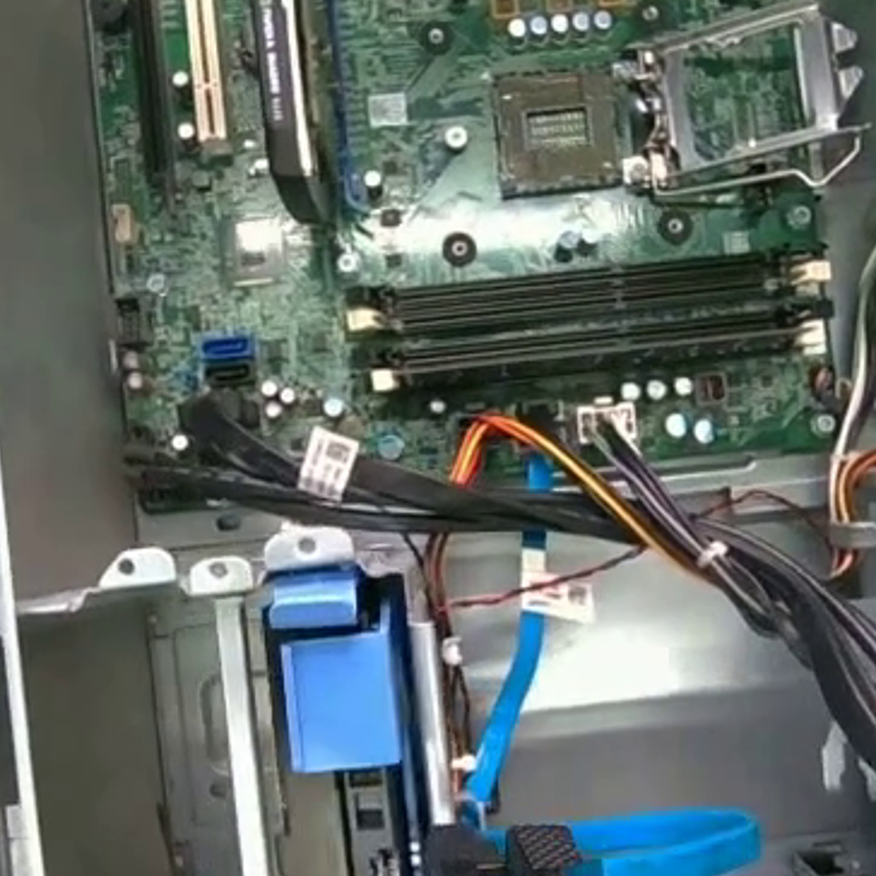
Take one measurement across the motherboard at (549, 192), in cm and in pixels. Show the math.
Actual span ≈ 24.6 cm
Edges: (107, 192), (817, 192)
Span in pixels = 817 − 107 = 710 px
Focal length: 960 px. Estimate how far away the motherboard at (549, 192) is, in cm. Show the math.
Depth = focal length × actual span / span in pixels = 960 × 24.6 / 710 = 33.3 cm
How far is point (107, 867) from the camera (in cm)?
26.4
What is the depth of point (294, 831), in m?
0.192
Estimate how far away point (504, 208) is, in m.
0.330
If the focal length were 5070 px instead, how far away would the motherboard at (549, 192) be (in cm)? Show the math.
Depth = focal length × actual span / span in pixels = 5070 × 24.6 / 710 = 175.7 cm
